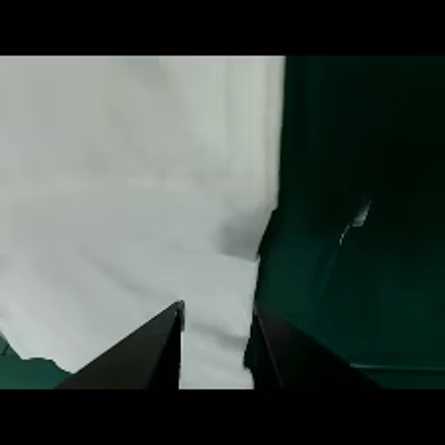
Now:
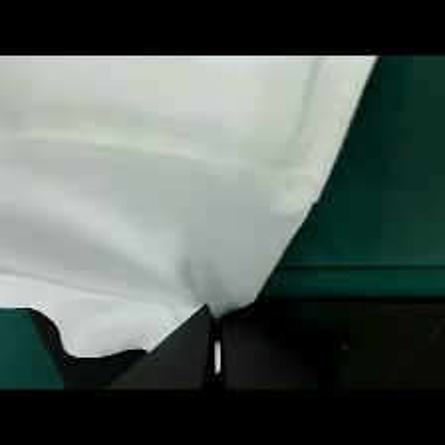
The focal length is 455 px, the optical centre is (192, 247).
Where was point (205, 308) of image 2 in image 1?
on the gripper
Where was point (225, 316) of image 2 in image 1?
on the gripper
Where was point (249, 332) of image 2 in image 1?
on the gripper
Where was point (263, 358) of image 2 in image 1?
on the gripper
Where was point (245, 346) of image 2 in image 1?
on the gripper
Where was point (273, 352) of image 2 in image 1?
on the gripper
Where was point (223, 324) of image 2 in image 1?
on the gripper
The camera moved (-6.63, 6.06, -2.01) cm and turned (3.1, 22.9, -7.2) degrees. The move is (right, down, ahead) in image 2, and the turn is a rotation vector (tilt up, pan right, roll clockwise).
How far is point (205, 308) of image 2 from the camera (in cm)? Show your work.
Match in image 1: it moves with the camera, so can't triangulate
Depth by eye ~ 15.7 cm
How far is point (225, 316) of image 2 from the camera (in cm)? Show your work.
Match in image 1: it moves with the camera, so can't triangulate
Depth by eye ~ 14.8 cm
